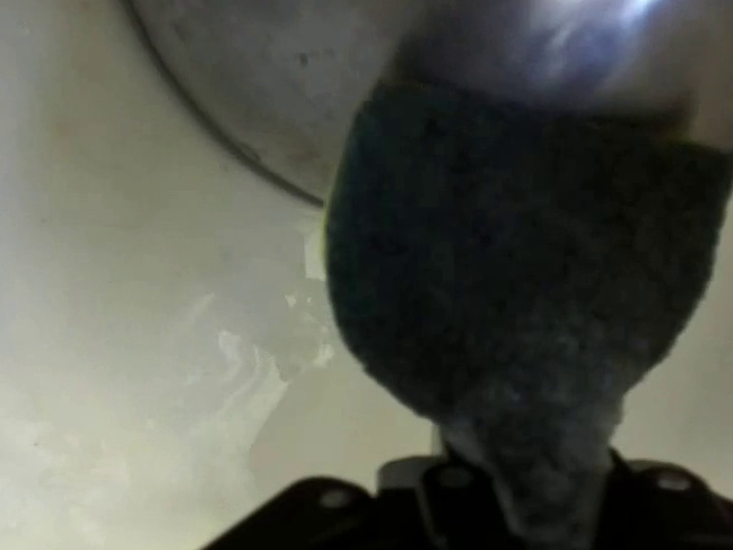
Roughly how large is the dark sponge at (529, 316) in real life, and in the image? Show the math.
True size ≈ 5.6 cm
Edges: (327, 261), (664, 354)
Size in the image = sqrt((664 - 327)^2 + (354 - 261)^2) = 350 px
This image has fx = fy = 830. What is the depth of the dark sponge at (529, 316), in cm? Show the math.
Depth = focal length * true size / size in the image = 830 * 5.6 / 350 = 13.3 cm
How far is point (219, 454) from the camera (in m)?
0.27
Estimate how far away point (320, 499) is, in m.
0.12
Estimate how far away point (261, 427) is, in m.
0.27
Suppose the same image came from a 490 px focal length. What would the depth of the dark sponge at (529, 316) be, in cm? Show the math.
Depth = focal length * true size / size in the image = 490 * 5.6 / 350 = 7.8 cm
